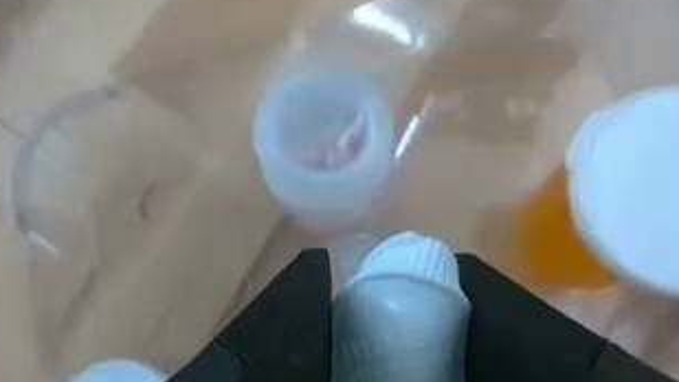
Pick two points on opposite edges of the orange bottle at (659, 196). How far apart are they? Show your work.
Real size ~ 4.4 cm
Edges: (651, 290), (670, 87)
Size in the image = sqrt((670 - 651)**2 + (290 - 87)**2) = 204 px
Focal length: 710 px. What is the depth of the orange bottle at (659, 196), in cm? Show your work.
Distance from the camera = focal length * real size / size in the image = 710 * 4.4 / 204 = 15.3 cm
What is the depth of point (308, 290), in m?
0.090
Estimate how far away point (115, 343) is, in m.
0.218
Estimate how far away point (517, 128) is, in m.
0.227
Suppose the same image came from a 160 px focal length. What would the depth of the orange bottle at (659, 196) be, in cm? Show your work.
Distance from the camera = focal length * real size / size in the image = 160 * 4.4 / 204 = 3.5 cm
